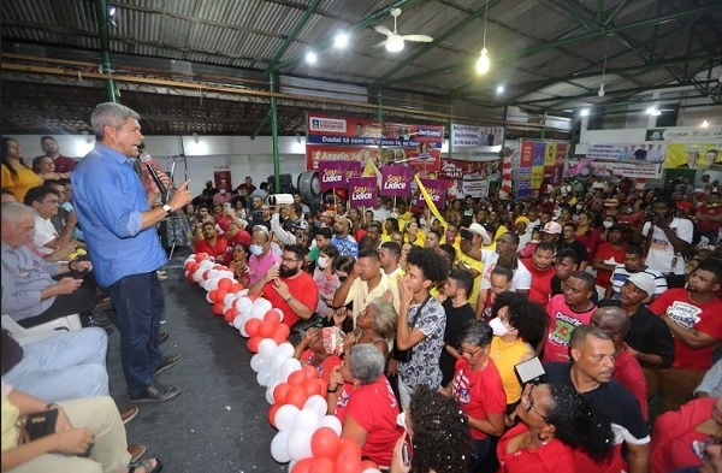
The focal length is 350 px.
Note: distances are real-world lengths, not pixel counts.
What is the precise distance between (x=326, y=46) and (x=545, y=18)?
6115mm

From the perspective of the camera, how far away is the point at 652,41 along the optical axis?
10922mm

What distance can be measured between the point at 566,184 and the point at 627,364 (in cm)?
1531

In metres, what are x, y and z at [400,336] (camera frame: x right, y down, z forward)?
(0.27, 0.69, 2.46)

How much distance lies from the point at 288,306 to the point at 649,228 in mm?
5359

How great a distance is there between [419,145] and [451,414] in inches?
446

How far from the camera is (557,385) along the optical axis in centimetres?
172

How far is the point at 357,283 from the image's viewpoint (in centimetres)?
329

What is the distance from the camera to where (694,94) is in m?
17.1

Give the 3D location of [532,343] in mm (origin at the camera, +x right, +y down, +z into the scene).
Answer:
(1345, 840, 2777)

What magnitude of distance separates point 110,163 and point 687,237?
21.7ft

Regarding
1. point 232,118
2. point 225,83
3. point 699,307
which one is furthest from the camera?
point 232,118

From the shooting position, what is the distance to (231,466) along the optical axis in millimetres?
2447

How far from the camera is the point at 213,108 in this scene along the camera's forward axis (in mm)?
9992

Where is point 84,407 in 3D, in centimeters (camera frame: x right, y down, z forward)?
(-121, 75, 155)

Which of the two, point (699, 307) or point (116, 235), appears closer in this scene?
point (116, 235)

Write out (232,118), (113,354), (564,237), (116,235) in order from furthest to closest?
(232,118) → (564,237) → (113,354) → (116,235)

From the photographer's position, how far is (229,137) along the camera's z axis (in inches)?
470

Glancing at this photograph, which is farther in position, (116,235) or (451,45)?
(451,45)

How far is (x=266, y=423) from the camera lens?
2857 millimetres

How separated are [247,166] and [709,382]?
12973mm

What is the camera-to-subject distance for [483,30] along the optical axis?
948cm
